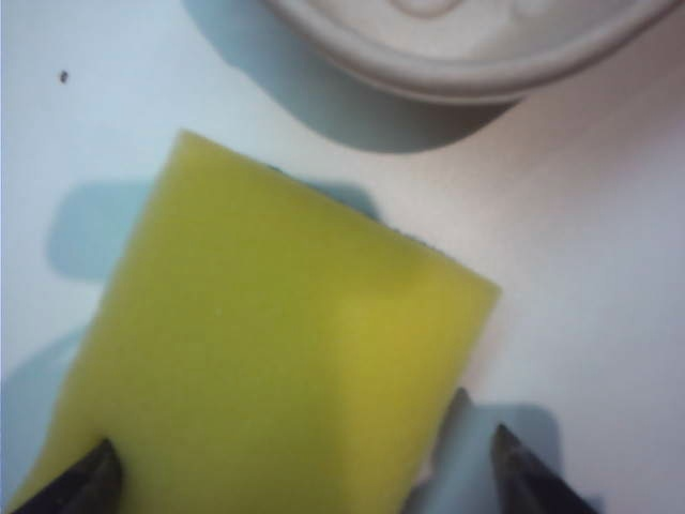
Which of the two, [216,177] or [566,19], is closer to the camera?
[216,177]

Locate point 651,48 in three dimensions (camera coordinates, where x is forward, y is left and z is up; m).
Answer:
(0.124, -0.076, 0.053)

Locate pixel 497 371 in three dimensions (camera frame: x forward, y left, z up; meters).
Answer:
(0.128, -0.038, -0.030)

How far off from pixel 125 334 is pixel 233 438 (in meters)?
0.030

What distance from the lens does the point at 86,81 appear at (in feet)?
0.407

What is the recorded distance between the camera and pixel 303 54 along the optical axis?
12.4 centimetres

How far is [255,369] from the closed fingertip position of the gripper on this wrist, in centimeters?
1.9

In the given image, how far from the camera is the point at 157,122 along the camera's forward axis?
0.408 ft

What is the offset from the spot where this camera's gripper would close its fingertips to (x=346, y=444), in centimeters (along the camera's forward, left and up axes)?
(0.3, -0.8, 0.0)

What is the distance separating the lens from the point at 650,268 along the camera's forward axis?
127 mm

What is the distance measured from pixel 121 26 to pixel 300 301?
8.7cm

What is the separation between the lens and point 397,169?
0.411ft

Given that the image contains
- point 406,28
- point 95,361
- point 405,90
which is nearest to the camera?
point 405,90

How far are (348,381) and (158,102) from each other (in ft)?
0.278

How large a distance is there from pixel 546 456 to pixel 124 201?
12.9cm

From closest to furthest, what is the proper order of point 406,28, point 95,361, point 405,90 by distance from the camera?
point 405,90 → point 95,361 → point 406,28

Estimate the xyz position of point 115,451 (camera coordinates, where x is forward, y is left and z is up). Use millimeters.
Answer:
(90, 44, -36)

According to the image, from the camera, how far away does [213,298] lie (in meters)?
0.097

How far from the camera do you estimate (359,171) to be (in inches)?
4.93

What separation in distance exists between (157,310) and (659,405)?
0.127 meters

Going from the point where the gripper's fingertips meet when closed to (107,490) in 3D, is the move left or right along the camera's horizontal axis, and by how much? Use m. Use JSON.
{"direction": "left", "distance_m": 0.034}

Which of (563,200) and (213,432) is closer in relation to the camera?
(213,432)

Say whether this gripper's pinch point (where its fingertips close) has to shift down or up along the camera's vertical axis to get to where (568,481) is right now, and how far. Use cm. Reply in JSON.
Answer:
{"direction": "down", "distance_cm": 2.1}

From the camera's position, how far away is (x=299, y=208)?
0.097m

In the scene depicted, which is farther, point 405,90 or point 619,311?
point 619,311

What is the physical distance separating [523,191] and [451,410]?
0.060m

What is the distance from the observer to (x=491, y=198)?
0.126 meters
